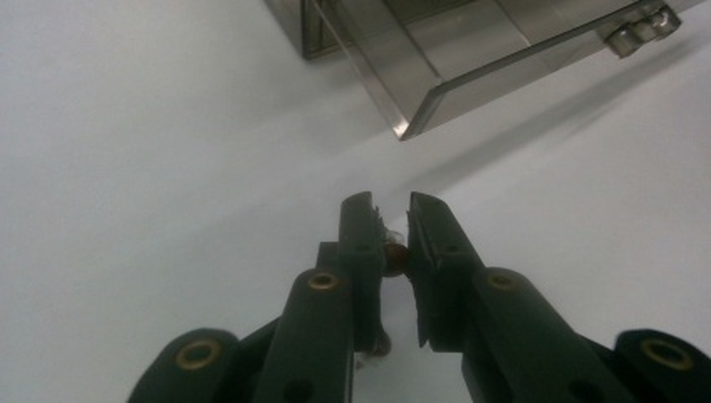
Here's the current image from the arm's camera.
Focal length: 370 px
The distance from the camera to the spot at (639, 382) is 53 millimetres.
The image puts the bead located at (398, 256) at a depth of 93 millimetres.
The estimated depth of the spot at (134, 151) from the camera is 147 millimetres.
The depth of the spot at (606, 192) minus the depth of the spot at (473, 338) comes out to 101 millimetres.
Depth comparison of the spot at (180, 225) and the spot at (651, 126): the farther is the spot at (651, 126).
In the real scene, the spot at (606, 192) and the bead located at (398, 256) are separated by 136 millimetres, point to point.
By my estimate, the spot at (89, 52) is 162 millimetres from the camera.
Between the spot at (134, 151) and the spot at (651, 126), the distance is 252 millimetres.
